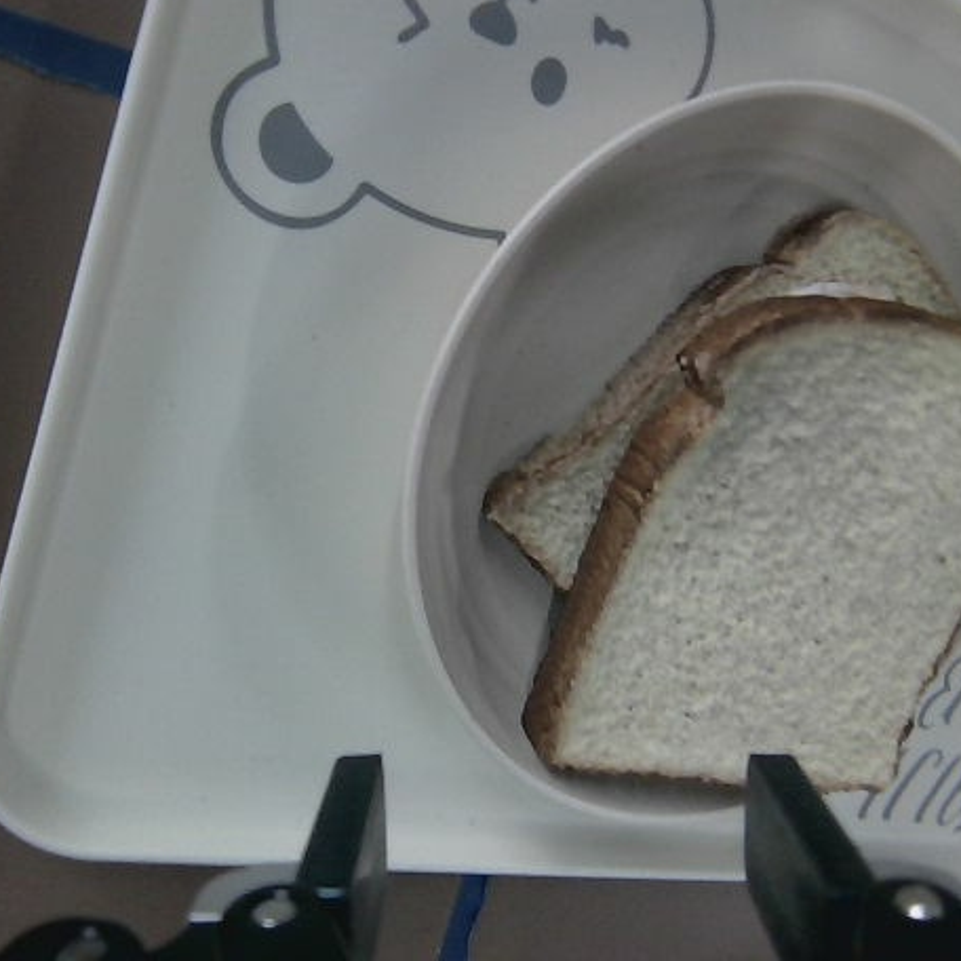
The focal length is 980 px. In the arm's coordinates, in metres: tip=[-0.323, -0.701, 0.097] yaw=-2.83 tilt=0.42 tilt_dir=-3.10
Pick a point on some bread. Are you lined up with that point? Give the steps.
Bread: pixel (806, 519)
Going straight down, the gripper lands at: (384, 609)
Error right in the image: about 0.093 m
Error up in the image: about 0.024 m
Image right, in the arm's axes = (cos(yaw), sin(yaw)) = (cos(-2.83), sin(-2.83)) = (-0.952, -0.307)
Image up, in the arm's axes = (-sin(yaw), cos(yaw)) = (0.307, -0.952)
Move = error right * image right + error up * image up = 0.093 * (-0.952, -0.307) + 0.024 * (0.307, -0.952) = (-0.081, -0.051) m
New position = tip + move = (-0.323, -0.701) + (-0.081, -0.051) = (-0.404, -0.752) m
Length of the move = sqrt((-0.081)^2 + (-0.051)^2) = 0.096 m
Lined up (within 0.02 m)? 0.096 >= 0.02, so no
